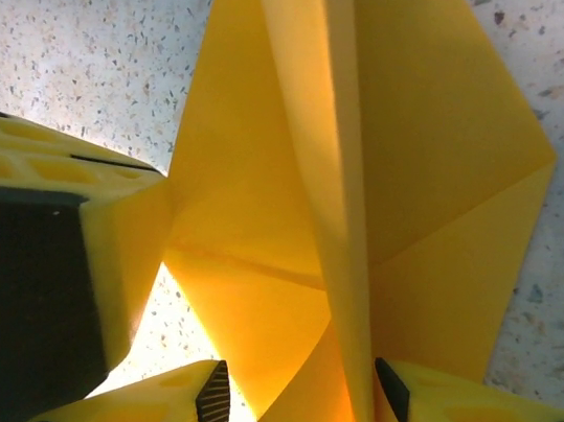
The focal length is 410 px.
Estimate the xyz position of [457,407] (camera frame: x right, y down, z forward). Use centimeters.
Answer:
(3.0, 3.3, 6.6)

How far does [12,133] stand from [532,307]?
0.11m

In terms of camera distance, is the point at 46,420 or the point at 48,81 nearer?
the point at 46,420

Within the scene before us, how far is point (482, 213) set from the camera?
0.08 meters

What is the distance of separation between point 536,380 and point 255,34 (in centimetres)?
10.2

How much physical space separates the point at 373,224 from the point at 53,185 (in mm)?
65

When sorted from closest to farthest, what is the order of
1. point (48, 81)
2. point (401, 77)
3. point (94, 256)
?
1. point (94, 256)
2. point (401, 77)
3. point (48, 81)

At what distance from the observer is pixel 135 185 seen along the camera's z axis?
7.9 cm

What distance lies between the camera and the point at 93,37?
0.17 metres

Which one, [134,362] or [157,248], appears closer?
[157,248]

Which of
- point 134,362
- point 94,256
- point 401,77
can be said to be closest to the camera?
point 94,256

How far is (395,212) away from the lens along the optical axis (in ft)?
0.30

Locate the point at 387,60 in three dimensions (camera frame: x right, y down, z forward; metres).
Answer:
(0.023, -0.033, 0.090)

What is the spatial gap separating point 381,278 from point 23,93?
20.7cm

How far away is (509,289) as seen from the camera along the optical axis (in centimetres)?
8.2

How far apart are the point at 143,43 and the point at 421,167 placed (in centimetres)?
11.4

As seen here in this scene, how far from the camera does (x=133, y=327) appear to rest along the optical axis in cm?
7.7

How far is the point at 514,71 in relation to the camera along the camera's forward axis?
0.268ft

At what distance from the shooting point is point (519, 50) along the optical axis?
0.265ft

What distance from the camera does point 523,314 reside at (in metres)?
0.08

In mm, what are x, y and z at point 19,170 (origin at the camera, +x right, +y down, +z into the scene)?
(-42, -6, 67)

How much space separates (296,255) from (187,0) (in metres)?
0.09

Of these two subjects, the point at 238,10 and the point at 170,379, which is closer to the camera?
the point at 170,379
